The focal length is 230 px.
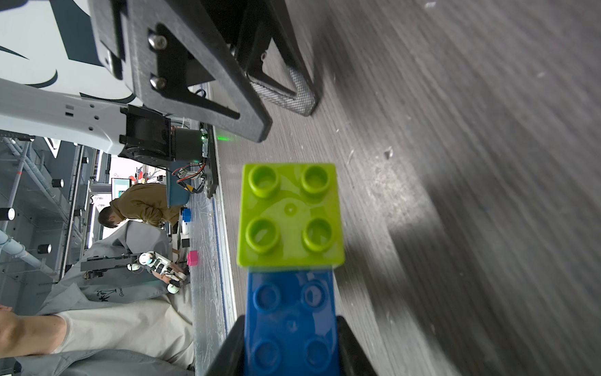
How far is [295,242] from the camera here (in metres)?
0.07

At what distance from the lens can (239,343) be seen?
0.07m

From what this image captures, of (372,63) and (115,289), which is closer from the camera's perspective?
(372,63)

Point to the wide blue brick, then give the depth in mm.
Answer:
(292, 314), 73 mm

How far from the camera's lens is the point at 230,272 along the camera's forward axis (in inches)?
14.07

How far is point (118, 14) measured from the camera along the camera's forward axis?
0.356 feet

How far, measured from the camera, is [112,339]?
758 millimetres

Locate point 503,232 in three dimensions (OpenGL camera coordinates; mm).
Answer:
(62, -13, -70)

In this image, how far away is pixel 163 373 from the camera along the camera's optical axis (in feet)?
2.59

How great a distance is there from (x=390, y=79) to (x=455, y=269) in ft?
0.25

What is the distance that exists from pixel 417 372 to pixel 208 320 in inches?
20.26

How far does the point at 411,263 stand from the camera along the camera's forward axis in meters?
0.10

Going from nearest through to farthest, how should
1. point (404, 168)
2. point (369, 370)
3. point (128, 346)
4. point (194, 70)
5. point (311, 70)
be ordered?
point (369, 370) → point (404, 168) → point (194, 70) → point (311, 70) → point (128, 346)

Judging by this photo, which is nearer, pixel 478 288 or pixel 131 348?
pixel 478 288

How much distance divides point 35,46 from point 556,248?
2.698 ft

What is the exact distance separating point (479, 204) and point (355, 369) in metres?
0.06

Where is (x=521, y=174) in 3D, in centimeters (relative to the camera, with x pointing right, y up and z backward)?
(6.3, 0.3, -6.7)

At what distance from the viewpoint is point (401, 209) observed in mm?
101
